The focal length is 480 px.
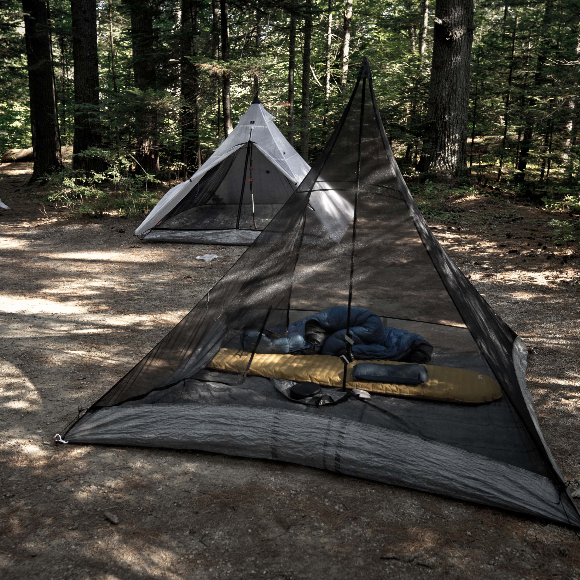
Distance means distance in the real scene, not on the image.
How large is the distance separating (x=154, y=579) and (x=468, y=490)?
5.34 feet

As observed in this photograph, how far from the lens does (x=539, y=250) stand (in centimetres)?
754

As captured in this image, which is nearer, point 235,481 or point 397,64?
point 235,481

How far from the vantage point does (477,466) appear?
8.64 ft

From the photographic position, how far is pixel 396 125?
11.2 metres

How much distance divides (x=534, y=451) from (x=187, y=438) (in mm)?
2016

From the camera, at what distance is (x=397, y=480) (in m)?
2.67

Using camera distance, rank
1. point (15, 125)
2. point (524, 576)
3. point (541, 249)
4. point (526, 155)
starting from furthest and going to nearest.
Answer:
1. point (15, 125)
2. point (526, 155)
3. point (541, 249)
4. point (524, 576)

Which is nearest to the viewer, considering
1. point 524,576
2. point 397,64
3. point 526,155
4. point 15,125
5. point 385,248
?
point 524,576

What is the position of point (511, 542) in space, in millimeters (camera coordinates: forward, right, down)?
(2312, 1066, 1217)

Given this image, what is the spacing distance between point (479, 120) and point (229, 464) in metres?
12.5

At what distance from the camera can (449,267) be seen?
10.6ft

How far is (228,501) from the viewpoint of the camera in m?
2.59

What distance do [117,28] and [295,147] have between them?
10693 mm

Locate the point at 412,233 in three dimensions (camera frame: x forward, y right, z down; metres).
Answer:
(3.18, 0.81, -0.38)

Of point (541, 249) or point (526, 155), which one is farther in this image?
point (526, 155)

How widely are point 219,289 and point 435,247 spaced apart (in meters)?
1.49

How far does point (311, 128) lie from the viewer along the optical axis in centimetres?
1366

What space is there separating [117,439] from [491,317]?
9.08 feet

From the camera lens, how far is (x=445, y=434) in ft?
9.37

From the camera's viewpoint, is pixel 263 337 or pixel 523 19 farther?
pixel 523 19

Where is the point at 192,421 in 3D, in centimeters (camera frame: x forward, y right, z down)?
(302, -61, 82)

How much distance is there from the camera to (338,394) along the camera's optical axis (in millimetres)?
3215
